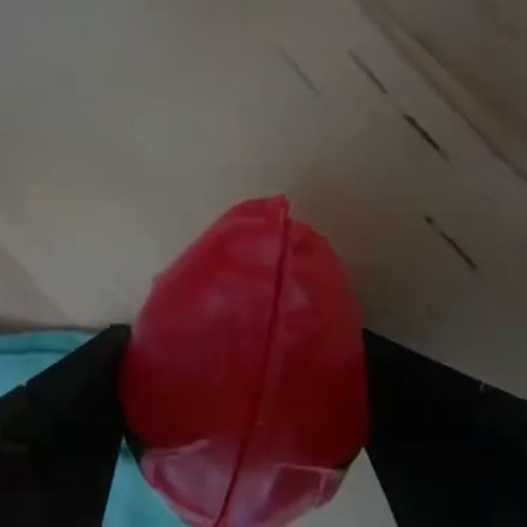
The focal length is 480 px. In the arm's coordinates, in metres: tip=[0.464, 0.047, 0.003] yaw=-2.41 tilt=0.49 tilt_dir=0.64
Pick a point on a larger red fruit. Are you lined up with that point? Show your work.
Larger red fruit: pixel (245, 387)
Where the gripper would land: (238, 350)
Offset right in the picture ≈ 0.014 m
Offset up in the picture ≈ 0.011 m (measured in the arm's xy plane; from this camera angle, the point appears below the landing spot)
Picture right, in the arm's axes = (cos(yaw), sin(yaw)) = (cos(-2.41), sin(-2.41)) = (-0.744, -0.668)
Picture up, in the arm's axes = (-sin(yaw), cos(yaw)) = (0.668, -0.744)
Move = offset right × picture right + offset up × picture up = 0.014 × (-0.744, -0.668) + 0.011 × (0.668, -0.744) = (-0.003, -0.018) m
Target = tip + move = (0.464, 0.047) + (-0.003, -0.018) = (0.461, 0.029) m
Length of the move = √((-0.003)² + (-0.018)²) = 0.018 m
Lined up (within 0.02 m)? 0.018 < 0.02, so yes
